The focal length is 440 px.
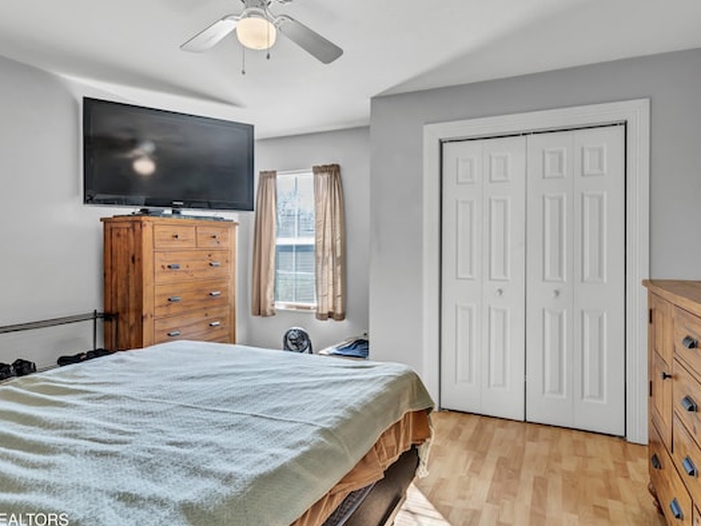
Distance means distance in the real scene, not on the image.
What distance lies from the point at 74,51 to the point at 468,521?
139 inches

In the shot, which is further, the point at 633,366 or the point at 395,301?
the point at 395,301

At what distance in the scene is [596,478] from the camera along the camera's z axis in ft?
7.46

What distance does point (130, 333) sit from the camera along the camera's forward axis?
343cm

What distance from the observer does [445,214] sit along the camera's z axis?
131 inches

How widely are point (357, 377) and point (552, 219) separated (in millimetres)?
2020

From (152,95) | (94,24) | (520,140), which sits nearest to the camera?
(94,24)

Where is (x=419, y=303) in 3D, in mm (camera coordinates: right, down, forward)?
(550, 320, 3397)

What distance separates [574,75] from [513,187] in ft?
2.72

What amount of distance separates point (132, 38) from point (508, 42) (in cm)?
223

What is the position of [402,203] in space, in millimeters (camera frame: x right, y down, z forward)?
(420, -474, 3450)

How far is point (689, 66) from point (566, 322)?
1759mm

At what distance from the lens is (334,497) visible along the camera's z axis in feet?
3.70

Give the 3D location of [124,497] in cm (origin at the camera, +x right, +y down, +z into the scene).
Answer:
(-44, 46, 88)

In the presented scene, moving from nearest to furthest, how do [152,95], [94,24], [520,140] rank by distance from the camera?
[94,24] < [520,140] < [152,95]

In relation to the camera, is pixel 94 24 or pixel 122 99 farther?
pixel 122 99

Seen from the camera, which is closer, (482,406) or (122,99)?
(482,406)

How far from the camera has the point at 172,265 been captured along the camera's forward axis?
140 inches

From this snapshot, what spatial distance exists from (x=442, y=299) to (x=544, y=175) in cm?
117

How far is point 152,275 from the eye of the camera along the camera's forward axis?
3420mm

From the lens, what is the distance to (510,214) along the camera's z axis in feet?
10.1

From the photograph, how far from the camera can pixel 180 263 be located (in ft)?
11.9

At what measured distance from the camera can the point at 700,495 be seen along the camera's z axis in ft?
4.08
